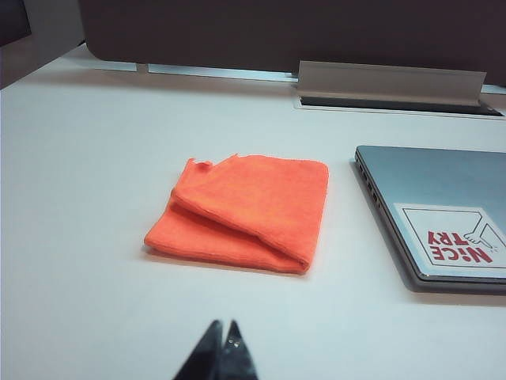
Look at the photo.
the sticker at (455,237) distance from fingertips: 293 millimetres.
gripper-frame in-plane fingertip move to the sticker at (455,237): Right by 182 millimetres, then down by 113 millimetres.
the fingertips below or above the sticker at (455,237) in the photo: Below.
